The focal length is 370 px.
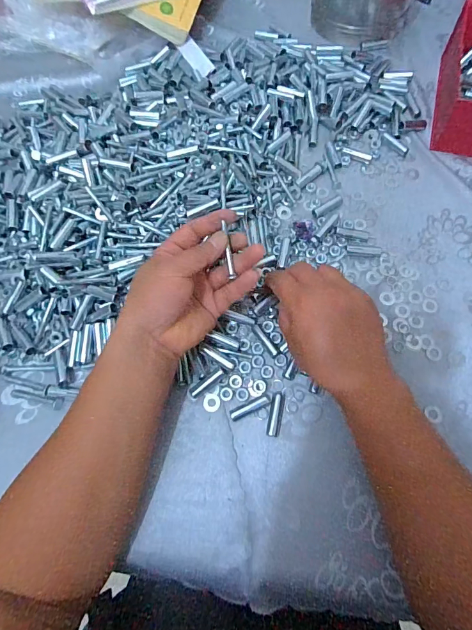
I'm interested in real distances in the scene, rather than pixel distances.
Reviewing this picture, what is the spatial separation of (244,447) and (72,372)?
192 millimetres

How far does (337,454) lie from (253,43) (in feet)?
1.88

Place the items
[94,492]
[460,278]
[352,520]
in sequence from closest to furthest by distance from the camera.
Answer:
[94,492] < [352,520] < [460,278]

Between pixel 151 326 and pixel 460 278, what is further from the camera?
pixel 460 278

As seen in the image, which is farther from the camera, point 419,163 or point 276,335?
point 419,163

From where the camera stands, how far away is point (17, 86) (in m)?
0.56

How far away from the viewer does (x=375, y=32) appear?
1.685 ft

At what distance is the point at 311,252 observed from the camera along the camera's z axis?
1.374ft

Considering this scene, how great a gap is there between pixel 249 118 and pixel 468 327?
1.176 feet

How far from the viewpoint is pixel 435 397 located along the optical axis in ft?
1.20

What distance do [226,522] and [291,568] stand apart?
0.07 m

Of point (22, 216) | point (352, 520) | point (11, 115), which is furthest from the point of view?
point (11, 115)

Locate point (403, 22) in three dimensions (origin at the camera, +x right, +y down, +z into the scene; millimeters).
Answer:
(258, -448, 525)

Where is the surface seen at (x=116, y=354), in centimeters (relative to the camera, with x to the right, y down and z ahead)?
(-9.7, 3.1, 31.7)

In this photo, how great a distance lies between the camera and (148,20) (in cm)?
51.9

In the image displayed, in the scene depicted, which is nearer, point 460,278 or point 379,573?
point 379,573

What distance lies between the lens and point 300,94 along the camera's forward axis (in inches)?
18.67

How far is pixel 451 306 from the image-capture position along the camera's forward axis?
390mm

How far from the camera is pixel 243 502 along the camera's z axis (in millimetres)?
352

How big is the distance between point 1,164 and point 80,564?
0.46 m

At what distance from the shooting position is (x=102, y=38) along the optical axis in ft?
1.85

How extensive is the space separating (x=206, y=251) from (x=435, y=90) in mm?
434

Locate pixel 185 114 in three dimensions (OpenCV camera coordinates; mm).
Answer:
(-62, -251, 453)
